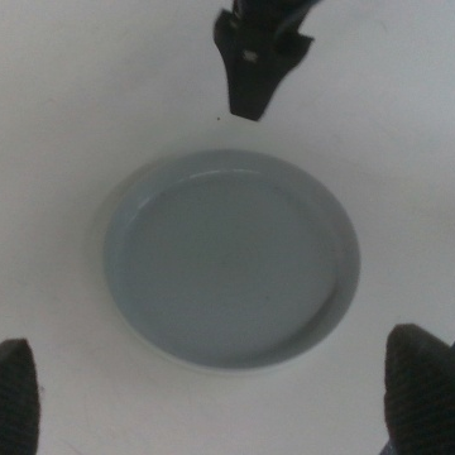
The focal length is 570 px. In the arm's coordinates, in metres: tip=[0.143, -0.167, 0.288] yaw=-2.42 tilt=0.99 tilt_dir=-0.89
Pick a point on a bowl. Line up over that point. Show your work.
Bowl: pixel (231, 258)
Spot straight below the gripper: below the picture
Error right in the picture ≈ 0.036 m
Error up in the picture ≈ 0.194 m
Picture right, in the arm's axes = (cos(yaw), sin(yaw)) = (cos(-2.42), sin(-2.42)) = (-0.751, -0.661)
Picture up, in the arm's axes = (-sin(yaw), cos(yaw)) = (0.661, -0.751)
Move = error right × picture right + error up × picture up = 0.036 × (-0.751, -0.661) + 0.194 × (0.661, -0.751) = (0.101, -0.169) m
Target = tip + move = (0.143, -0.167) + (0.101, -0.169) = (0.244, -0.336) m
Length of the move = √(0.101² + (-0.169)²) = 0.197 m
Lined up to begin with (within 0.02 m)? 0.197 ≥ 0.02, so no
